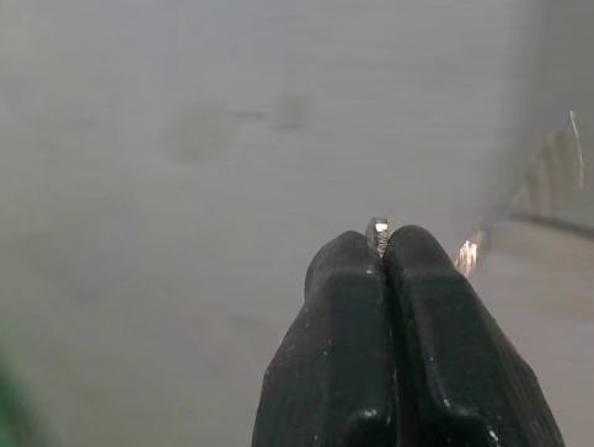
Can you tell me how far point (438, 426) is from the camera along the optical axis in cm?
5.7

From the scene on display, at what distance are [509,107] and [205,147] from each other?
222 millimetres

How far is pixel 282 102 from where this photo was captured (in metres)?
0.309

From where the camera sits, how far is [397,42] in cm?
24.5

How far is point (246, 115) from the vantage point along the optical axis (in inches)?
13.10

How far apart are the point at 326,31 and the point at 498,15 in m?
0.094

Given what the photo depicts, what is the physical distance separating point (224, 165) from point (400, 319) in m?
0.308

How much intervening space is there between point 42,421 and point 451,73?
3.221ft

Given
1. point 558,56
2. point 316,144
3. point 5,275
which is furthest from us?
point 5,275

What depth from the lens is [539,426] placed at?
0.188 feet

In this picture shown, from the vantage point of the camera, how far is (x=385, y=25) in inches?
9.71

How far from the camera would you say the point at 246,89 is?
1.062 ft

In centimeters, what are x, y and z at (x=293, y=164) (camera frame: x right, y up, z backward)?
(-0.2, 3.8, -32.1)

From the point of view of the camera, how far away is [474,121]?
233mm

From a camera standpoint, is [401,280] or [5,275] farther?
[5,275]

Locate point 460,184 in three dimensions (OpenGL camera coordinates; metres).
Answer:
(0.083, 0.020, -0.248)

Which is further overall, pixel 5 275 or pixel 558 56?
pixel 5 275

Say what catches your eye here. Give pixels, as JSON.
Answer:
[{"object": "keys", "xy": [556, 161]}]
